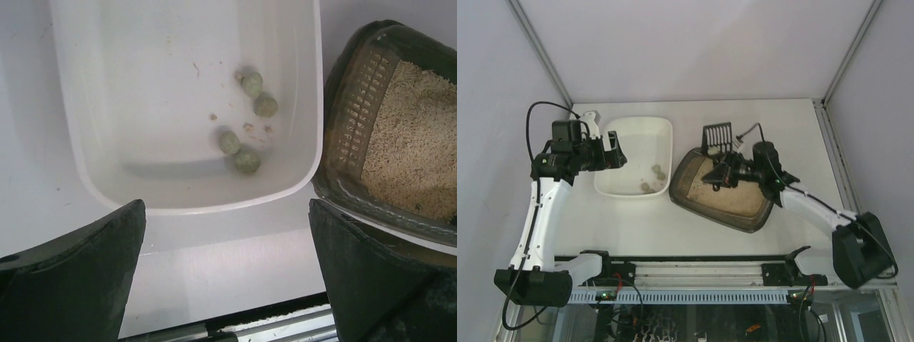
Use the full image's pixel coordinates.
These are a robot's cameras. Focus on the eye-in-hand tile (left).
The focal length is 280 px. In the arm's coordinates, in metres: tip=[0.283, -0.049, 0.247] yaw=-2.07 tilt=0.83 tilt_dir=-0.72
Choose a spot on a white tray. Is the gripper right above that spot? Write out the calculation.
White tray: at (143, 85)
Spot straight below the gripper: (189, 174)
Offset right in the image ~ -0.056 m
Offset up in the image ~ 0.116 m
Image right, in the arm's axes = (cos(yaw), sin(yaw)) = (cos(-2.07), sin(-2.07)) = (-0.479, -0.878)
Image up, in the arm's axes = (-sin(yaw), cos(yaw)) = (0.878, -0.479)
Move = offset right * image right + offset up * image up = -0.056 * (-0.479, -0.878) + 0.116 * (0.878, -0.479) = (0.129, -0.006) m
New position = tip + move = (0.283, -0.049) + (0.129, -0.006) = (0.412, -0.055) m
Length of the move = sqrt(0.129**2 + (-0.006)**2) = 0.129 m
Lined up (within 0.02 m)? 0.129 >= 0.02, so no
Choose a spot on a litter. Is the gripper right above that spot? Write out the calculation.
Litter: at (414, 135)
Spot straight below the gripper: (189, 174)
Offset right in the image ~ 0.352 m
Offset up in the image ~ 0.052 m
Image right, in the arm's axes = (cos(yaw), sin(yaw)) = (cos(-2.07), sin(-2.07)) = (-0.479, -0.878)
Image up, in the arm's axes = (-sin(yaw), cos(yaw)) = (0.878, -0.479)
Move = offset right * image right + offset up * image up = 0.352 * (-0.479, -0.878) + 0.052 * (0.878, -0.479) = (-0.123, -0.334) m
New position = tip + move = (0.283, -0.049) + (-0.123, -0.334) = (0.160, -0.383) m
Length of the move = sqrt((-0.123)**2 + (-0.334)**2) = 0.356 m
Lined up (within 0.02 m)? 0.356 >= 0.02, so no
